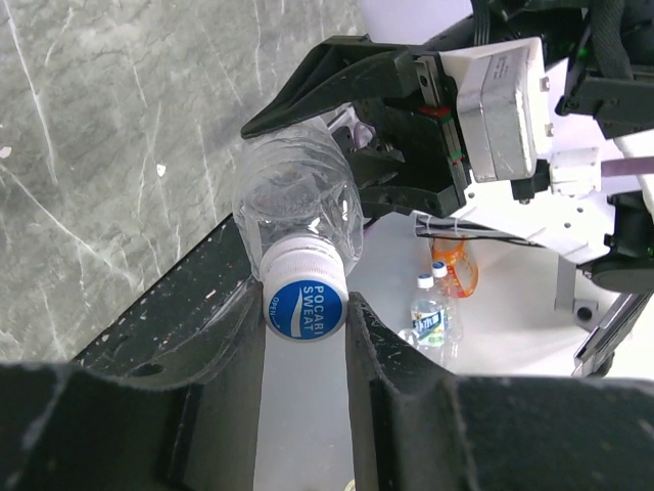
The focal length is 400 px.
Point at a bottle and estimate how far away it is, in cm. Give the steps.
Position in the image: (296, 205)
Endpoints: (246, 250), (362, 214)
Span in pixels = sqrt((362 - 246)^2 + (250 - 214)^2) = 121 px
Actual span: about 5.5 cm
Depth = focal length * actual span / span in pixels = 400 * 5.5 / 121 = 18.2 cm
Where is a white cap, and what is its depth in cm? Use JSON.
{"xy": [302, 273], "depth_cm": 12.9}
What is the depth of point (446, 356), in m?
0.802
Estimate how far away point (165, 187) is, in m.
0.335
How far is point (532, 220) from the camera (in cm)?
39.5
